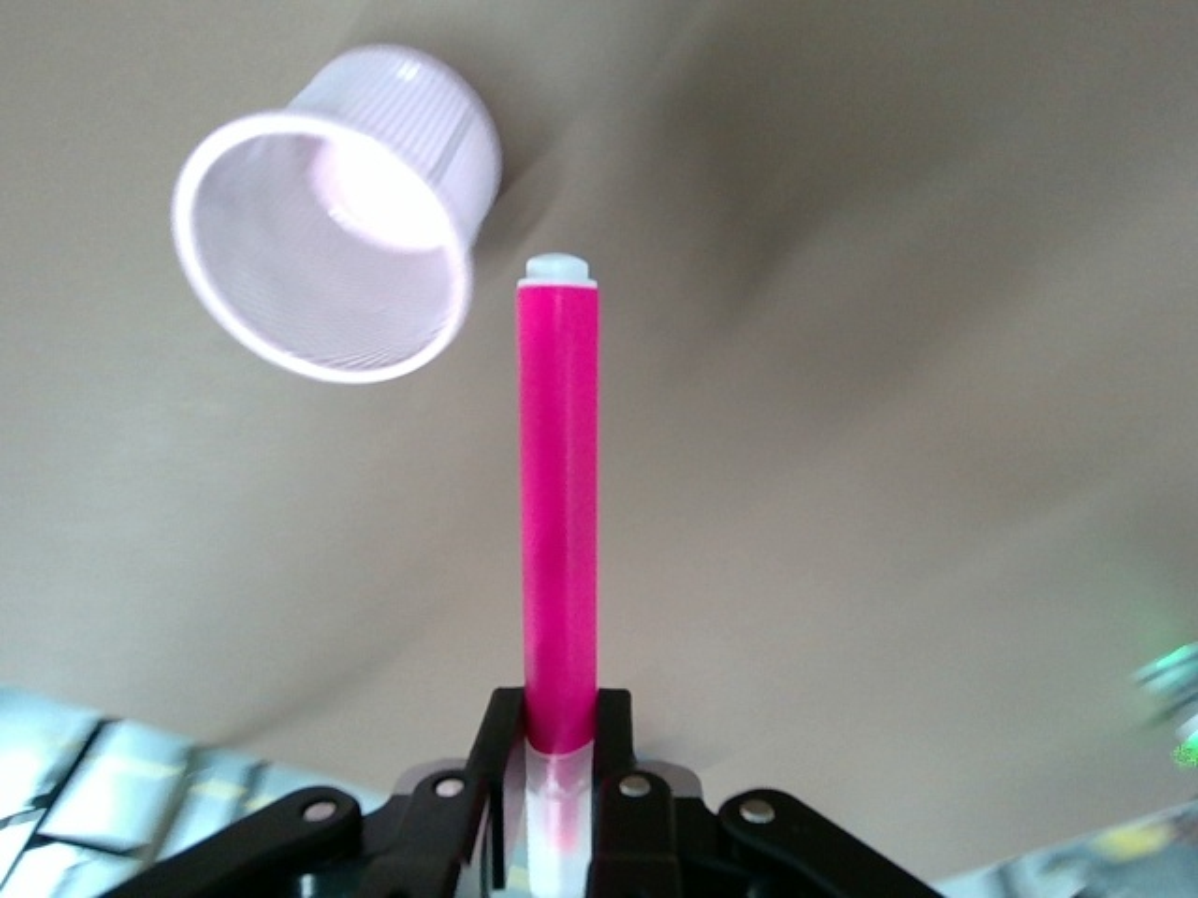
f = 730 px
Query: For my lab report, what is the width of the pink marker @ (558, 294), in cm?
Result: approximately 1.3 cm
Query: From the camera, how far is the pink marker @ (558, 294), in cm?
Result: approximately 12.1 cm
